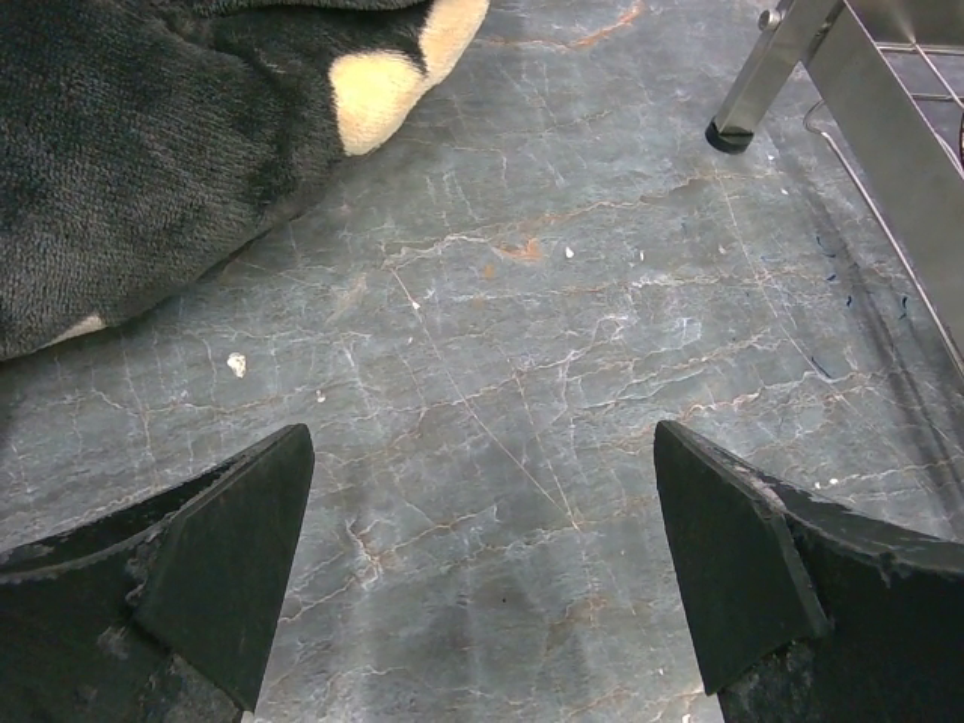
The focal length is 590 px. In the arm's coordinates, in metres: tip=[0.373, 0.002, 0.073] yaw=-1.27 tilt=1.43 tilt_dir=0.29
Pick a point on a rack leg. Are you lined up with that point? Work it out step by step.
Rack leg: at (791, 26)
Going straight down, the gripper lands at: (470, 509)
Gap right in the picture ≈ 0.130 m
Gap up in the picture ≈ 0.188 m
Picture right, in the arm's axes = (cos(yaw), sin(yaw)) = (cos(-1.27), sin(-1.27)) = (0.296, -0.955)
Picture up, in the arm's axes = (-sin(yaw), cos(yaw)) = (0.955, 0.296)
Move = gap right · picture right + gap up · picture up = 0.130 · (0.296, -0.955) + 0.188 · (0.955, 0.296) = (0.218, -0.069) m
New position = tip + move = (0.373, 0.002) + (0.218, -0.069) = (0.591, -0.067) m
Distance to move = √(0.218² + (-0.069)²) = 0.229 m
Lined up (within 0.02 m)? 0.229 ≥ 0.02, so no
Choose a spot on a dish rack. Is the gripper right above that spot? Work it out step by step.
Dish rack: at (851, 44)
Going straight down, the gripper lands at: (470, 509)
Gap right in the picture ≈ 0.152 m
Gap up in the picture ≈ 0.174 m
Picture right, in the arm's axes = (cos(yaw), sin(yaw)) = (cos(-1.27), sin(-1.27)) = (0.296, -0.955)
Picture up, in the arm's axes = (-sin(yaw), cos(yaw)) = (0.955, 0.296)
Move = gap right · picture right + gap up · picture up = 0.152 · (0.296, -0.955) + 0.174 · (0.955, 0.296) = (0.211, -0.094) m
New position = tip + move = (0.373, 0.002) + (0.211, -0.094) = (0.584, -0.092) m
Distance to move = √(0.211² + (-0.094)²) = 0.231 m
Lined up (within 0.02 m)? 0.231 ≥ 0.02, so no
